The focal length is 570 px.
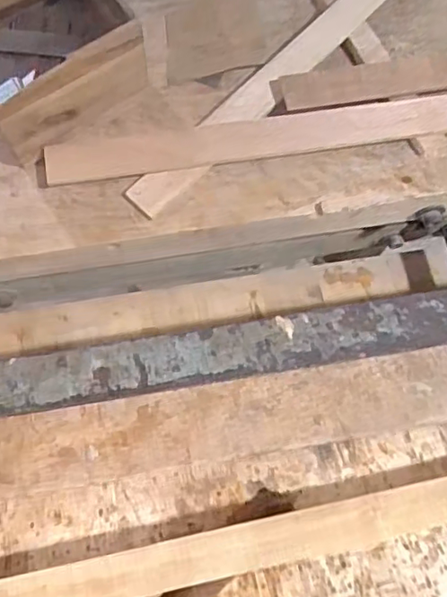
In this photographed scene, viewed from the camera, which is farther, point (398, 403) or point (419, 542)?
point (419, 542)

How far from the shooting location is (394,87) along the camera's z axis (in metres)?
0.489

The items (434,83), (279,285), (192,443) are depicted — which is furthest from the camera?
(279,285)

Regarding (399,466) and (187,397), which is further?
(399,466)

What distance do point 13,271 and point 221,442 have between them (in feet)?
0.722

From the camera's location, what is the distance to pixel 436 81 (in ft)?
1.629

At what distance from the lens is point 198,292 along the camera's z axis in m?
0.574

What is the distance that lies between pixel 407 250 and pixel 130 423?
13.22 inches

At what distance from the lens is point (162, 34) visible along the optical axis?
20.23 inches

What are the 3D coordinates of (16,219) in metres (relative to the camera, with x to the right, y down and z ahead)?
(-0.170, -0.065, 0.462)

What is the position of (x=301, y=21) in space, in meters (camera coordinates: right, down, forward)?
(0.071, -0.254, 0.513)

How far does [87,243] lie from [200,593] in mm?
300

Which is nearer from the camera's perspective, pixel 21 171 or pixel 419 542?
pixel 21 171

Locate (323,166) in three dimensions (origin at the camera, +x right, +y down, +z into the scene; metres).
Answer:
(0.085, -0.112, 0.483)

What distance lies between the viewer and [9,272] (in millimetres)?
472

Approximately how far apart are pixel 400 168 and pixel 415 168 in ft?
0.039

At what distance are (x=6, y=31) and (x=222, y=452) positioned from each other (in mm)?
398

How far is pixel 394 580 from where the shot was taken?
0.513m

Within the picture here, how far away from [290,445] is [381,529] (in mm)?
108

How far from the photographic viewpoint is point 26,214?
46.4cm

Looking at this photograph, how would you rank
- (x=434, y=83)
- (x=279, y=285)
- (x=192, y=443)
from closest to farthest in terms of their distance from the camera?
1. (x=192, y=443)
2. (x=434, y=83)
3. (x=279, y=285)

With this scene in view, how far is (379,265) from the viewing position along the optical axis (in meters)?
0.591

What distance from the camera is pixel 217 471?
1.725 ft
